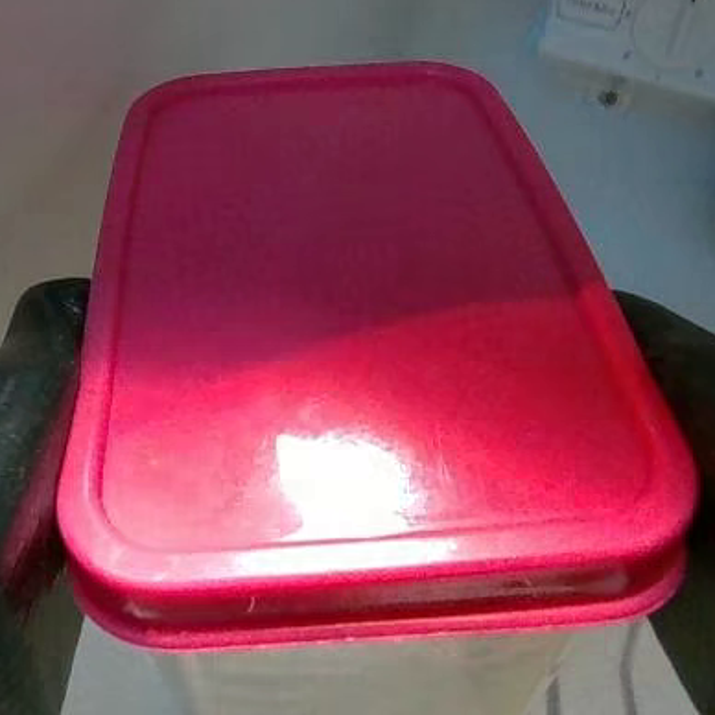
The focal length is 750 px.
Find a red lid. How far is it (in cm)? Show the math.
Position in the image: (373, 411)
Opposite edges: (83, 369), (629, 335)
Span in pixels = √((629 - 83)² + (369 - 335)²) = 547 px
Physical span ≈ 5.4 cm
Depth = focal length · physical span / span in pixels = 750 · 5.4 / 547 = 7.4 cm
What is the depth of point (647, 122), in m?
0.330
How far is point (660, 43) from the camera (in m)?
0.294
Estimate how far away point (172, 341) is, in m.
0.076
